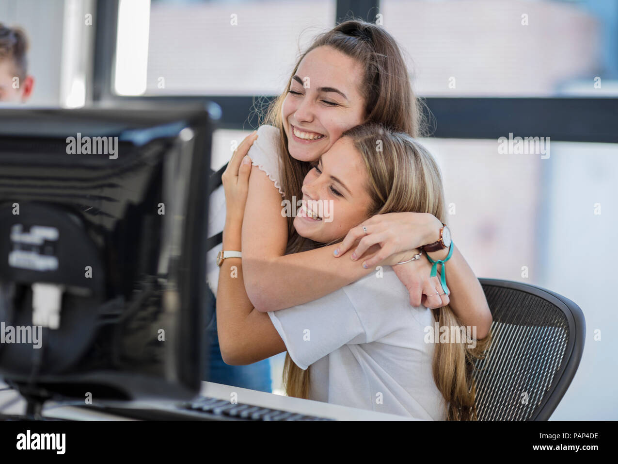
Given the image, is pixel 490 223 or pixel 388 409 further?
pixel 490 223

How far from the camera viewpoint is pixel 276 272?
124 centimetres

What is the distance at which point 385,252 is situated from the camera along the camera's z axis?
1.18m

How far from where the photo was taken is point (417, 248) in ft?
4.22

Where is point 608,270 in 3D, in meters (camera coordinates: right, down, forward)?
(1.14, 0.15, 2.20)

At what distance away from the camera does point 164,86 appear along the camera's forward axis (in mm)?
3115

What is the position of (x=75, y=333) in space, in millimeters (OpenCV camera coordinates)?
(-296, 128, 728)

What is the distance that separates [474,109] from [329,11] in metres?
0.87

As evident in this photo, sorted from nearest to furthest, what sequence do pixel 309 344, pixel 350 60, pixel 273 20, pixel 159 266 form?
pixel 159 266 < pixel 309 344 < pixel 350 60 < pixel 273 20

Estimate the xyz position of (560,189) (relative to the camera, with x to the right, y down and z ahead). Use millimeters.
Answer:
(1003, -171, 2304)

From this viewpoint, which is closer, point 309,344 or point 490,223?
point 309,344

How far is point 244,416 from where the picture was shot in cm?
81

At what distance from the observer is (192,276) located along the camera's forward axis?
0.71 meters

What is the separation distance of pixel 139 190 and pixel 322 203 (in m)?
0.64

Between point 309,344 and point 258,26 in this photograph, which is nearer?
point 309,344

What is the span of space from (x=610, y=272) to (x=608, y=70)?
30.0 inches

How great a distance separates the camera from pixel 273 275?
1.24 m

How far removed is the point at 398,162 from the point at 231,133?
1713 millimetres

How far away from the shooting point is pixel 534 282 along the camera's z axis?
2374mm

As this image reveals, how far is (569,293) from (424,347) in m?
1.35

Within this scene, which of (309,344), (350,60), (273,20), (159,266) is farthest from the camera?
(273,20)

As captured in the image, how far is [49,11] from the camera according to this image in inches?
126
